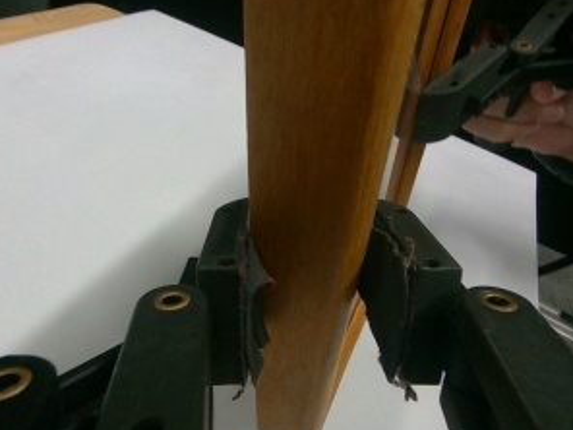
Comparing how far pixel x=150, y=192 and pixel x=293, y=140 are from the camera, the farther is pixel x=150, y=192.
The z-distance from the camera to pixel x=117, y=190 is 27.7cm.
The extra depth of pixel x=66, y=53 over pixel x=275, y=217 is 31.8cm.
